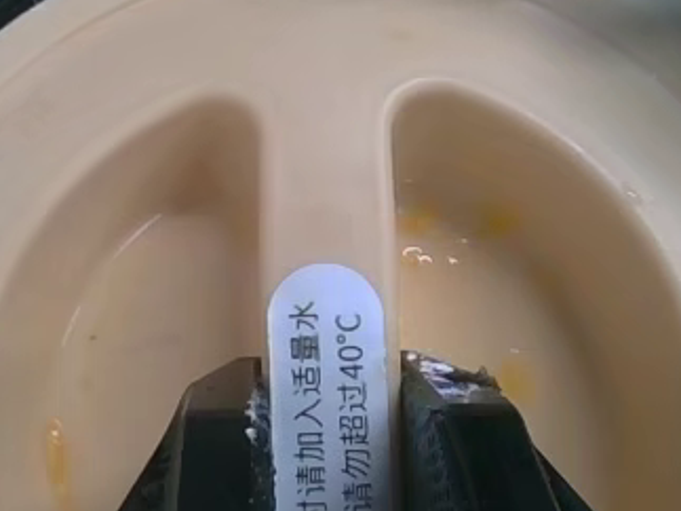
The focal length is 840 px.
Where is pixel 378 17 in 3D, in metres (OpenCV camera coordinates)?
(0.005, -0.032, 0.117)

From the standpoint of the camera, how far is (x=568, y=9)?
0.395 ft

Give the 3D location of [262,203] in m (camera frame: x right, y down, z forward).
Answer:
(-0.010, -0.006, 0.102)

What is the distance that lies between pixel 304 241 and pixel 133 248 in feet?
0.10

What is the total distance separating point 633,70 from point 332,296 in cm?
5.5

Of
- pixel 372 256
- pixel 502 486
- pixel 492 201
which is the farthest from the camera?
pixel 492 201

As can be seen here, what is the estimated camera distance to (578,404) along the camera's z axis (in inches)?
4.51

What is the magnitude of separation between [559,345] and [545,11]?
0.150ft

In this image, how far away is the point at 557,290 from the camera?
0.12 metres

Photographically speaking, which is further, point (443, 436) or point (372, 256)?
point (372, 256)

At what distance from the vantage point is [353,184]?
4.04 inches

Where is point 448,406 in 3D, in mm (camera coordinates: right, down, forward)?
(10, 14, 80)

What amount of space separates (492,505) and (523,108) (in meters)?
0.06

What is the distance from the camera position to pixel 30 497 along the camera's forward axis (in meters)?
0.10

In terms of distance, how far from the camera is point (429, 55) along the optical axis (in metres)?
0.11

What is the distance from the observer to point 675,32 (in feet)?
0.38

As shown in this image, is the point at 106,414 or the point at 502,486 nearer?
the point at 502,486

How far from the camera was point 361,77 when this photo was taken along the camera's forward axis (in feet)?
0.36

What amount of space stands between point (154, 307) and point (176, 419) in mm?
39

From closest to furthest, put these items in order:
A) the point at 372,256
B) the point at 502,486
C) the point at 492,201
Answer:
the point at 502,486
the point at 372,256
the point at 492,201

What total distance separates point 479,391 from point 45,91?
68 millimetres

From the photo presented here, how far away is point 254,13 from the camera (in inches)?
4.55

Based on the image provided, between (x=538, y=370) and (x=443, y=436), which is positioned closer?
(x=443, y=436)
